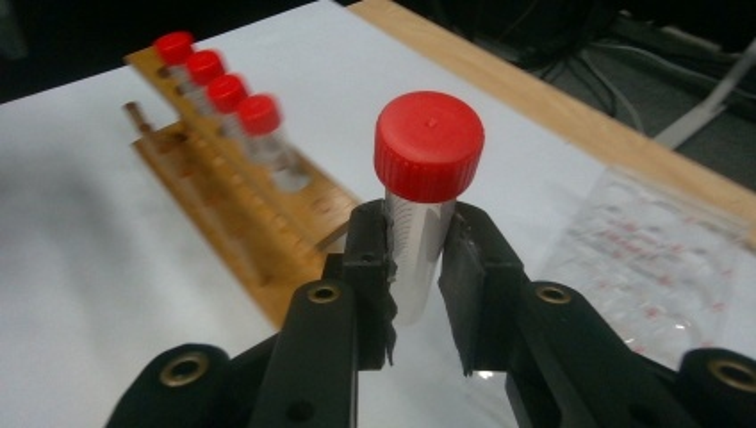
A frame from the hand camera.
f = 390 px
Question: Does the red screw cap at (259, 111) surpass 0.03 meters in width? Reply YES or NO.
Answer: NO.

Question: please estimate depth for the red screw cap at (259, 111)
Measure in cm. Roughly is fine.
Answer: Approx. 18 centimeters.

